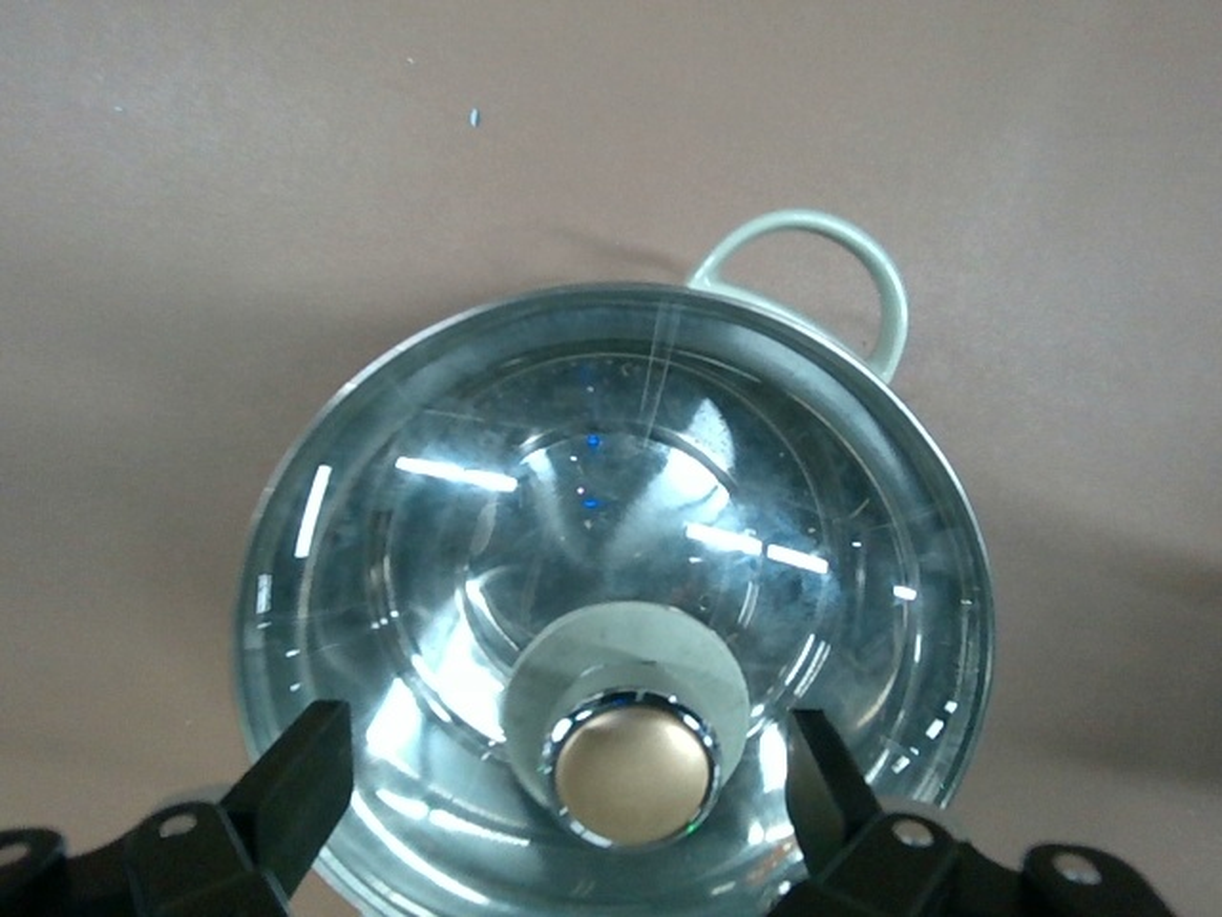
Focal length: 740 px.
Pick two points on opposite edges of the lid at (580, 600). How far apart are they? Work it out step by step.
Physical size ≈ 23.5 cm
Endpoints: (239, 600), (990, 600)
Size in the image = 990 - 239 = 751 px
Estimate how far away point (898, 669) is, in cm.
26.3
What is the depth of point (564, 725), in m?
0.182
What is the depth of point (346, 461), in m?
0.230
